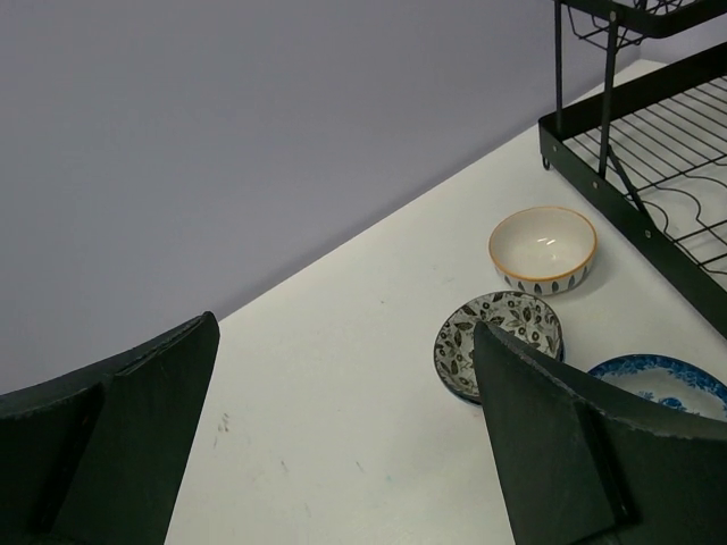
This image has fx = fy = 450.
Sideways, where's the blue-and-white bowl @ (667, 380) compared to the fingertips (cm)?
Right by 24 cm

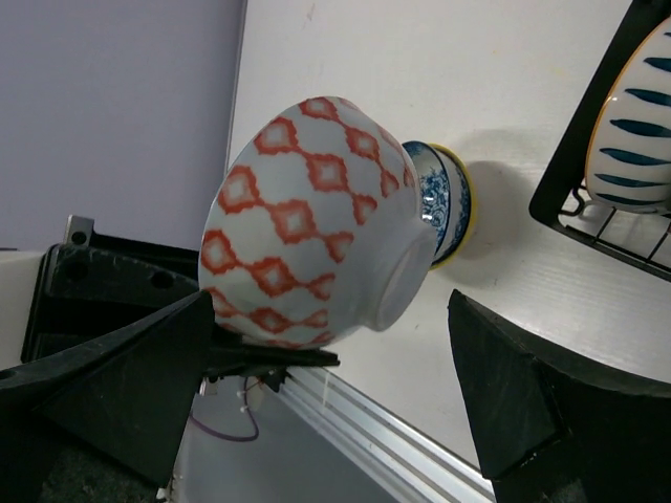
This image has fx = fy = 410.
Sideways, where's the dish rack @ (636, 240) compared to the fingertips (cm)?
Right by 22 cm

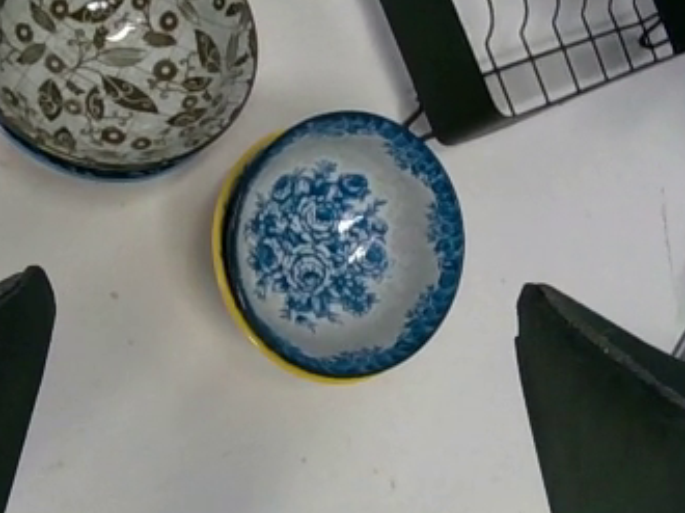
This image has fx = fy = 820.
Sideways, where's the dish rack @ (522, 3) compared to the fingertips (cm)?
Right by 14 cm

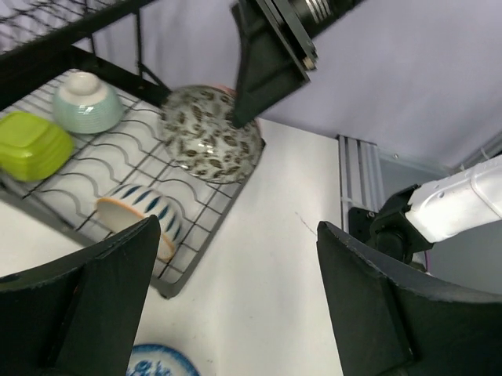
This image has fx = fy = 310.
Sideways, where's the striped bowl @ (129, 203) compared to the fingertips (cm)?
Left by 13 cm

